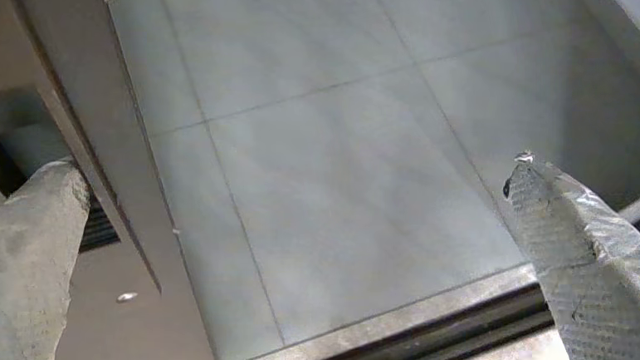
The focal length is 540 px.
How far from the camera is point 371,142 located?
1358mm

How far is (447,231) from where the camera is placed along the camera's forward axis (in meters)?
1.324

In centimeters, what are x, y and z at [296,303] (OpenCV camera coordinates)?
(-5.4, 27.0, 117.7)

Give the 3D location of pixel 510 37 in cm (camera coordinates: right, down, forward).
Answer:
(51.7, -38.9, 156.7)

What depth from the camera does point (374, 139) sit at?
4.469 ft

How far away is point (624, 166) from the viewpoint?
1.485 meters

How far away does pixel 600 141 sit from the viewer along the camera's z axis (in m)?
1.506

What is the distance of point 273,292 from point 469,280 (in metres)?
0.466

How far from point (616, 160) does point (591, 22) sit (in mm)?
420

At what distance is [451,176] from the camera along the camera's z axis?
1.378 metres

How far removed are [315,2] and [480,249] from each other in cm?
77.8

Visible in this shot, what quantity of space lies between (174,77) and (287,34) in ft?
1.057

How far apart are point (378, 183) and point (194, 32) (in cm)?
61.2

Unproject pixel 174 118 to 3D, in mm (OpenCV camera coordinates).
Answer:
(-355, -150, 1286)

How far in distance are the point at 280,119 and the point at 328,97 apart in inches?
5.42

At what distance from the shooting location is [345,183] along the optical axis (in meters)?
1.304

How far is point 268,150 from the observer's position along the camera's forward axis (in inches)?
50.86

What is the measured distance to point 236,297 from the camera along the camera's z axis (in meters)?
1.157
